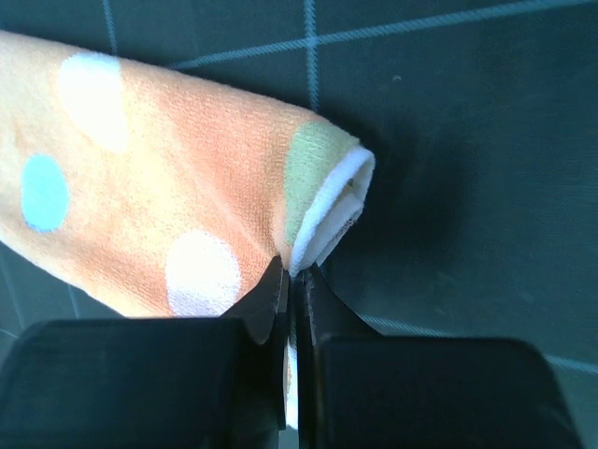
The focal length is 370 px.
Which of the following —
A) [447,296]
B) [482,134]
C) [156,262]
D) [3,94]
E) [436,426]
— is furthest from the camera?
[3,94]

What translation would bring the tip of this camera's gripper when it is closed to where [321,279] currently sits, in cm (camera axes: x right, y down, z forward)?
(1.0, 0.0, -2.9)

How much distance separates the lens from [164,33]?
0.16 m

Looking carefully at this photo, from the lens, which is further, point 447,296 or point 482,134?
point 447,296

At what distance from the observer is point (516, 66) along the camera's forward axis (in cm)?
10.3

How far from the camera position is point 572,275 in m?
0.11

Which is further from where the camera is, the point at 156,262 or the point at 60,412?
the point at 156,262

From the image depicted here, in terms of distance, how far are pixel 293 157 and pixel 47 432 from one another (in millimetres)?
108

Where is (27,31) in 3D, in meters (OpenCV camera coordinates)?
(-0.158, -0.112, 0.210)

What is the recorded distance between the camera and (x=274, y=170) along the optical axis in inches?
5.28

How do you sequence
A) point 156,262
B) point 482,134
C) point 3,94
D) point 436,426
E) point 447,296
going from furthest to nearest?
1. point 3,94
2. point 156,262
3. point 447,296
4. point 482,134
5. point 436,426

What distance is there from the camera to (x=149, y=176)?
172 millimetres

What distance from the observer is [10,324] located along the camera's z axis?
1.156ft

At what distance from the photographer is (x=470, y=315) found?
5.11 inches

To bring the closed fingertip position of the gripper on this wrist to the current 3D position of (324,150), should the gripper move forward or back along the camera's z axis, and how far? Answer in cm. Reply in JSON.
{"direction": "back", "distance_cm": 2.9}

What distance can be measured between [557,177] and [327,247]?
75 millimetres

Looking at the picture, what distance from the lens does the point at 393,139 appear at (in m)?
0.13

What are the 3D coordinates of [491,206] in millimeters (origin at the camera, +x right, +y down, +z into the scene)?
(61, -6, 116)

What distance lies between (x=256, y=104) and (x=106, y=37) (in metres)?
0.10

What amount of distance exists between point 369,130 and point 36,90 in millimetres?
178

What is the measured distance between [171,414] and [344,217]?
0.10 m

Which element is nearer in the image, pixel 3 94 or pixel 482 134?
pixel 482 134

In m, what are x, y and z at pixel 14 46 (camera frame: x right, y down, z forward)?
(-0.149, -0.093, 0.189)

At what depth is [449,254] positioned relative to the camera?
127 millimetres

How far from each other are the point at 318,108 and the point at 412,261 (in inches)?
2.62

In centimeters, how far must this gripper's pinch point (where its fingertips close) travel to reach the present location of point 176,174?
6.8

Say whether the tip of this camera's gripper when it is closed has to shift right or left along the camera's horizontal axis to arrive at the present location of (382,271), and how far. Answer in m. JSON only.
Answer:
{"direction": "right", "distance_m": 0.035}
